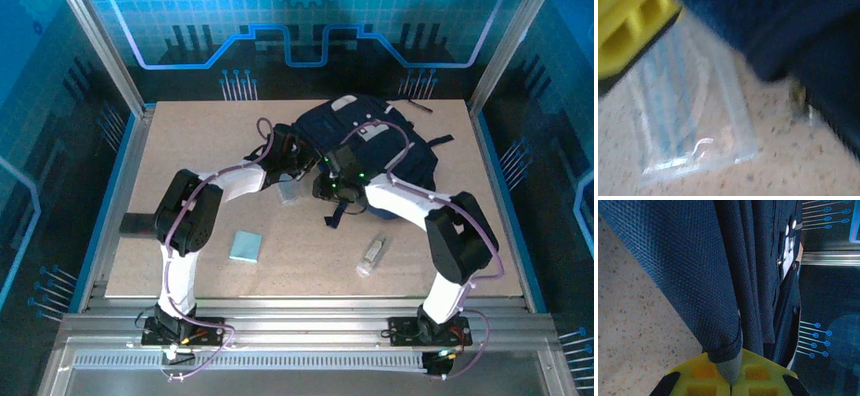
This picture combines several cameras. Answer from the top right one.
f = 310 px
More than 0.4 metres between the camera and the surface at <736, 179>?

no

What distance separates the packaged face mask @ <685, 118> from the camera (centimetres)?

19.9 centimetres or so.

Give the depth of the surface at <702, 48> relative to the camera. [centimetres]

19.7 centimetres from the camera.

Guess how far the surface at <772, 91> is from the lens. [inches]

Depth: 6.7 inches.

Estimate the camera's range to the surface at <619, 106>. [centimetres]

I'd say 22.7 centimetres.

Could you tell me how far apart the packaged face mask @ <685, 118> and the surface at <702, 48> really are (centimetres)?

The distance is about 4.6 centimetres.

